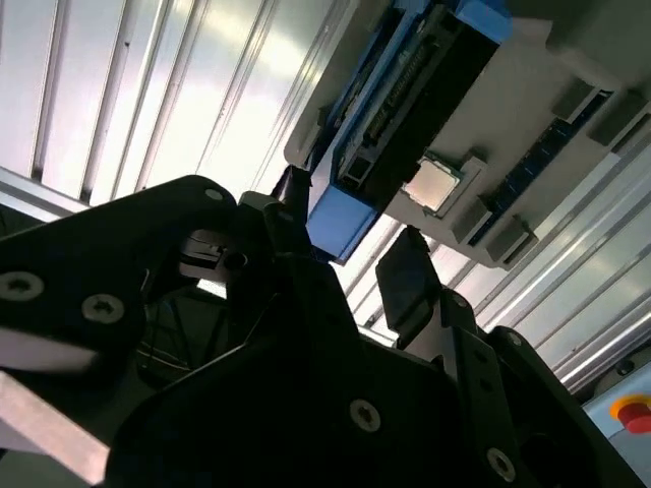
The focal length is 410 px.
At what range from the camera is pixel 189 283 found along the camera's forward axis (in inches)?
3.87

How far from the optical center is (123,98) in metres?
0.295

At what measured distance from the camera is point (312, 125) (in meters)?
0.286

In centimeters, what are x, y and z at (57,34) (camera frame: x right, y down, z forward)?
(-18.3, -14.3, 27.4)

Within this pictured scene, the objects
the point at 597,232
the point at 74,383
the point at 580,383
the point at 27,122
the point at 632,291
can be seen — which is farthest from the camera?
the point at 580,383

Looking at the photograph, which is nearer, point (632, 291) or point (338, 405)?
point (338, 405)

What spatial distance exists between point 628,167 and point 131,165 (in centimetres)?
38.7

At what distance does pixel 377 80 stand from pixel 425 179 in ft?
0.474

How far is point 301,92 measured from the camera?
11.30 inches

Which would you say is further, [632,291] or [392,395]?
[632,291]

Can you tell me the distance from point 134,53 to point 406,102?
0.752ft

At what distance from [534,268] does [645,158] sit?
0.117 meters

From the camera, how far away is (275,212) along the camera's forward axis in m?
0.113

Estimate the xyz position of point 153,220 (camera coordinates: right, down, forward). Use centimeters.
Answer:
(-3.7, -0.5, 8.7)

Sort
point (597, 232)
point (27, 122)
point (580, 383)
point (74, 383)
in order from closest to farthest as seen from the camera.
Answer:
point (74, 383) → point (27, 122) → point (597, 232) → point (580, 383)

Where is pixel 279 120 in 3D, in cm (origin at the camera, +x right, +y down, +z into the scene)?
(-3.3, -9.0, 29.8)

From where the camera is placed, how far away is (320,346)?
0.073 metres

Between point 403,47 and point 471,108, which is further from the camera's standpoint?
point 471,108

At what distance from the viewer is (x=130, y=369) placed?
2.63 inches

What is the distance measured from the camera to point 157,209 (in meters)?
0.090

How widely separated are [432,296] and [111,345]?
0.292 ft

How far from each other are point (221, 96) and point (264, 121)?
3.6 centimetres

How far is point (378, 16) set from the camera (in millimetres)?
250
